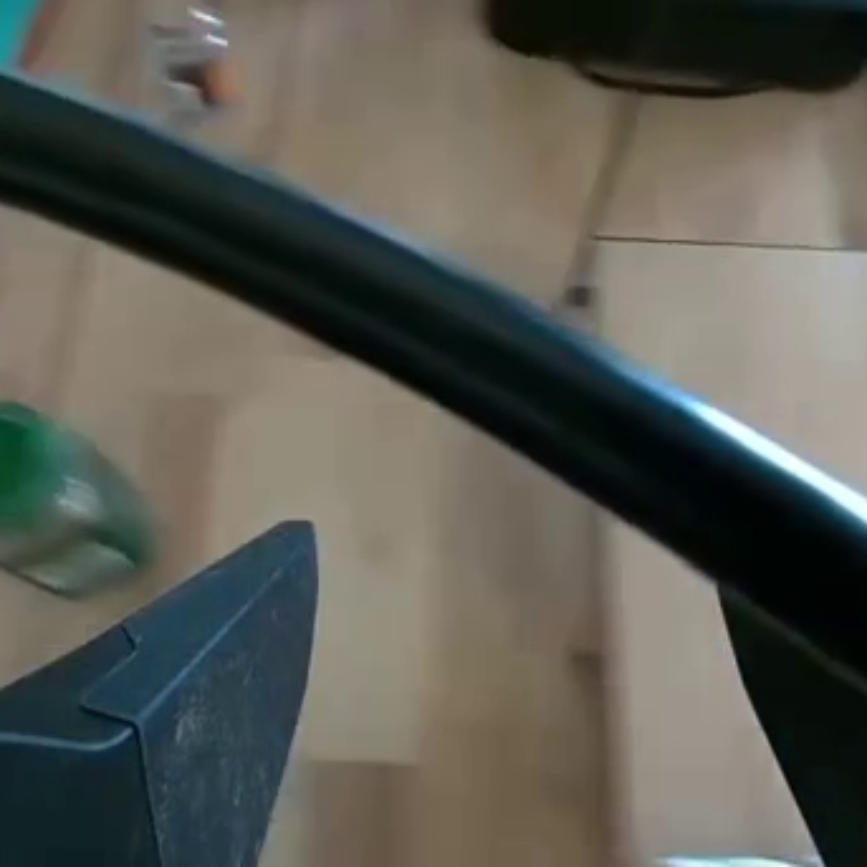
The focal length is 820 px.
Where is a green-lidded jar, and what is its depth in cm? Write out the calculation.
Pixel: (29, 489)
Endpoints: (5, 566), (78, 436)
Span in the image = sqrt((78 - 5)**2 + (566 - 436)**2) = 149 px
True span ~ 5.0 cm
Depth = focal length * true span / span in the image = 820 * 5.0 / 149 = 27.5 cm
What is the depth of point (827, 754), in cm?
8.1
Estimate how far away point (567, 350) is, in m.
0.046
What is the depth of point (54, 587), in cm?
32.4
